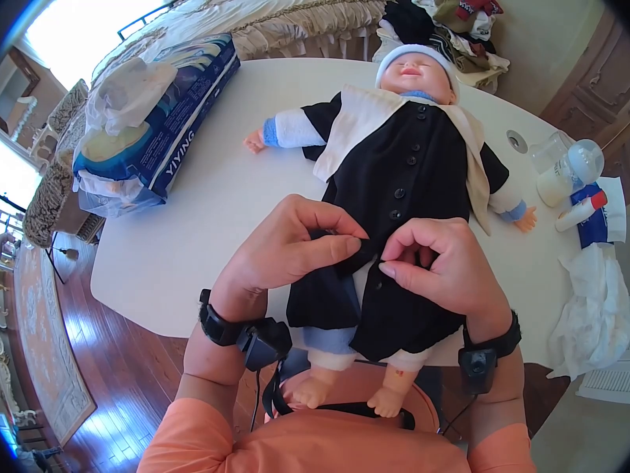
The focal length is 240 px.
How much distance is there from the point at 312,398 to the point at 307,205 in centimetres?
18.2

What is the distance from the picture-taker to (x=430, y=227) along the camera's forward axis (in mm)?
163

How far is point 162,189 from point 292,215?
265 millimetres

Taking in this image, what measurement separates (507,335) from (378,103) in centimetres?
28.6

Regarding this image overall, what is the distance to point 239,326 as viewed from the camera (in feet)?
0.67

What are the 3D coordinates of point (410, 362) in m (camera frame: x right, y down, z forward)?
(0.099, 0.131, 0.216)

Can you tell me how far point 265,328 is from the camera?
19.9cm

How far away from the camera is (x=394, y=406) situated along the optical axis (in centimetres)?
20.5

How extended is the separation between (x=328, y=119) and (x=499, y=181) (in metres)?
0.25

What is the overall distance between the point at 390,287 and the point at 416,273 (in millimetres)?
30

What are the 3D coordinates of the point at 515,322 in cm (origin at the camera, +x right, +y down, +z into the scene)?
(18.7, 7.9, 15.9)

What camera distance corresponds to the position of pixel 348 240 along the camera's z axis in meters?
0.18

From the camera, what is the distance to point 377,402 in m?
0.21

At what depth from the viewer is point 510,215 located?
0.26 metres

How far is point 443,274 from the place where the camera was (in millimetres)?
160

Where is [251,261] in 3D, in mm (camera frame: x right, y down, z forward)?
(-46, 18, 172)

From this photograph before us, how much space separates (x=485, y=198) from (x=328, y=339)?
27.1 cm

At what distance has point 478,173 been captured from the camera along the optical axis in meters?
0.25
